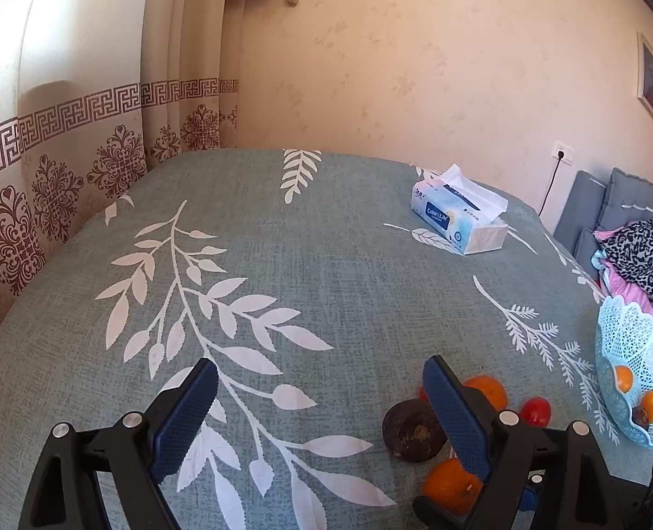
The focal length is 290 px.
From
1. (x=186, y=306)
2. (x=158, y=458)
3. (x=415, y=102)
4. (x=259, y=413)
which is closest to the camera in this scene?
(x=158, y=458)

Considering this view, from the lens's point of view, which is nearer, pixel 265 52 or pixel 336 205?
pixel 336 205

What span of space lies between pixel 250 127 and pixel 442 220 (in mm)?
896

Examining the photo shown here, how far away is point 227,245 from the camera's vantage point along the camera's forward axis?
28.2cm

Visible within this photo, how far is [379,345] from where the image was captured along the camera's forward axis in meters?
0.21

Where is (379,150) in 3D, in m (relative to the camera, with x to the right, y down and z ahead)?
(0.209, -0.451, 1.049)

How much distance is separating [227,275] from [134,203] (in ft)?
0.70

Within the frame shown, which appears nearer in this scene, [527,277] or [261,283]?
[261,283]

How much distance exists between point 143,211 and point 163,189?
0.06 m

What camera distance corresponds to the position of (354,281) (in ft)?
0.87

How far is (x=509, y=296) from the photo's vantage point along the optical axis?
278 mm

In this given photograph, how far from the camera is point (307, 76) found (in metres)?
0.88

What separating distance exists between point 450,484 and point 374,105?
3.640ft

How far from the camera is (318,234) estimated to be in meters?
0.32

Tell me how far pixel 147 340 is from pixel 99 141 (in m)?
0.38

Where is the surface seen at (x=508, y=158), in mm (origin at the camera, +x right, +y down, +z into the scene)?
(833, -501, 1047)

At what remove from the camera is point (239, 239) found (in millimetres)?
293

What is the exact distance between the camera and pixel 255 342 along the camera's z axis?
0.20 m

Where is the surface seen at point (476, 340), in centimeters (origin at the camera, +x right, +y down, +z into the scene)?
(13.6, 6.6, 22.6)

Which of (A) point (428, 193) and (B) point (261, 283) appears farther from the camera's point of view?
(A) point (428, 193)

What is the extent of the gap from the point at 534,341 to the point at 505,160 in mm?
1168

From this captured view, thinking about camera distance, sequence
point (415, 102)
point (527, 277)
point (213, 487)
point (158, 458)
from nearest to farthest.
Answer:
1. point (158, 458)
2. point (213, 487)
3. point (527, 277)
4. point (415, 102)

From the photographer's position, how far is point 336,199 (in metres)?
0.40
